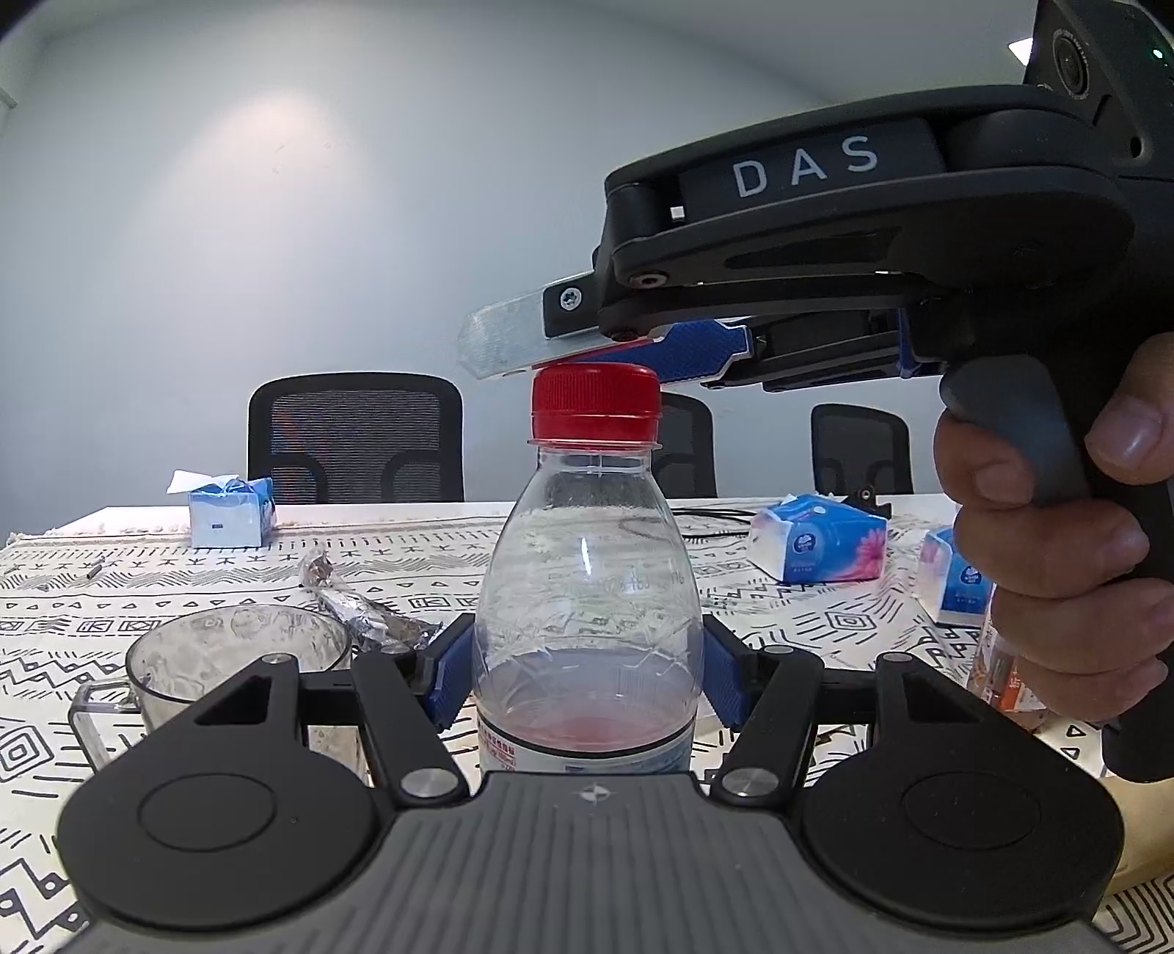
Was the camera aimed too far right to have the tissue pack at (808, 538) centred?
no
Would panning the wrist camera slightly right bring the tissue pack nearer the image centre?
yes
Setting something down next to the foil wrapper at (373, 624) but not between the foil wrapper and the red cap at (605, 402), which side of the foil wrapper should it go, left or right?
left
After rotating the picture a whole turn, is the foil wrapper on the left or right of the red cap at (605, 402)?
left
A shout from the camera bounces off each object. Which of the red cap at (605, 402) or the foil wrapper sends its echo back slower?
the foil wrapper
